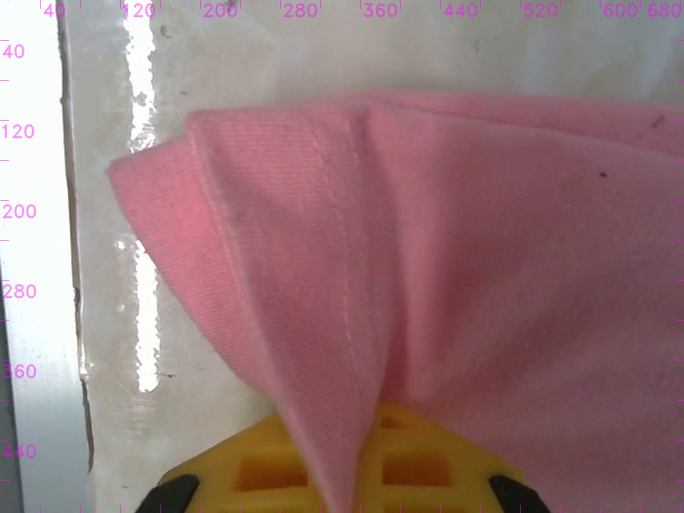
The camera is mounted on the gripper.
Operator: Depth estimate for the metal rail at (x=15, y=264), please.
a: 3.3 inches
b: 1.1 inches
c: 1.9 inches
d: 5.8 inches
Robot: a: 3.3 inches
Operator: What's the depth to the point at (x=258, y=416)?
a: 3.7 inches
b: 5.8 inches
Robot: a: 3.7 inches
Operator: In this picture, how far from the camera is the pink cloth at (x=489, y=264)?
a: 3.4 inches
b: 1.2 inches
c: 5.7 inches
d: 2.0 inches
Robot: a: 3.4 inches
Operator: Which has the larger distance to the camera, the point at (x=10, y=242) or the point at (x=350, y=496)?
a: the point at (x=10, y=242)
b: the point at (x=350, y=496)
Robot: a: the point at (x=10, y=242)
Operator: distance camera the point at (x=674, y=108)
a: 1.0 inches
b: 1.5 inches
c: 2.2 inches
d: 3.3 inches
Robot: d: 3.3 inches
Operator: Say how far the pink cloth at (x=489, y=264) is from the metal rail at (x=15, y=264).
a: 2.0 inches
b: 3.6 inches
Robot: b: 3.6 inches
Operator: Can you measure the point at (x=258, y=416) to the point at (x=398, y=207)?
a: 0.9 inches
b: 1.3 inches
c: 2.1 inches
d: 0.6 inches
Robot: c: 2.1 inches
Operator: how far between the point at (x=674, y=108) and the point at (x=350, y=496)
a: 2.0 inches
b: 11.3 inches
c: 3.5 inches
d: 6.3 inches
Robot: c: 3.5 inches
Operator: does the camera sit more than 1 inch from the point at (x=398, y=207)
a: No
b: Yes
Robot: b: Yes
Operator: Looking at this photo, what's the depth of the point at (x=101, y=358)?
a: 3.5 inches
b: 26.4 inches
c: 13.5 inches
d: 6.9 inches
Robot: a: 3.5 inches
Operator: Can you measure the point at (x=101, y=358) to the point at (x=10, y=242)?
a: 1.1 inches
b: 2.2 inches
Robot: a: 1.1 inches
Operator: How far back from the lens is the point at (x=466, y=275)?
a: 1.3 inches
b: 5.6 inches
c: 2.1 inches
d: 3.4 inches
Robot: d: 3.4 inches
